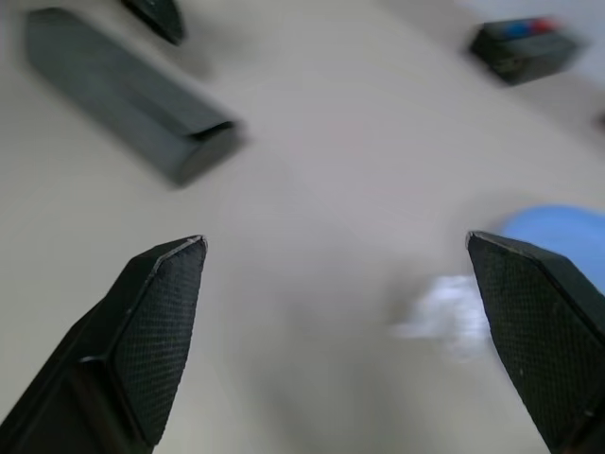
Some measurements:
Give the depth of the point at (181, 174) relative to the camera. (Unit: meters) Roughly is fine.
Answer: about 0.23 meters
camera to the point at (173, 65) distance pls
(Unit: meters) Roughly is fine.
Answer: about 0.32 meters
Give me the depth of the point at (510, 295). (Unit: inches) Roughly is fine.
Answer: about 3 inches
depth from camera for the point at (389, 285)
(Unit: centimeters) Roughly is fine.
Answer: about 23 centimeters
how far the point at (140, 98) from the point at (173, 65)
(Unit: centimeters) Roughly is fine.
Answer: about 10 centimeters
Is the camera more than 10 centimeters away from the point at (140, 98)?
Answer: yes
